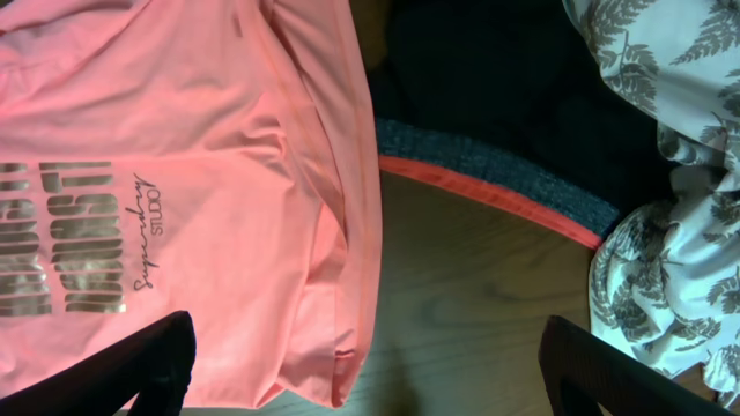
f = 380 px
Which side border of the image, right or left, has less space between it and the white fabric located at <670, 104>?
right
Would turning the camera right swing it away from or toward the white fabric located at <670, 104>?
toward
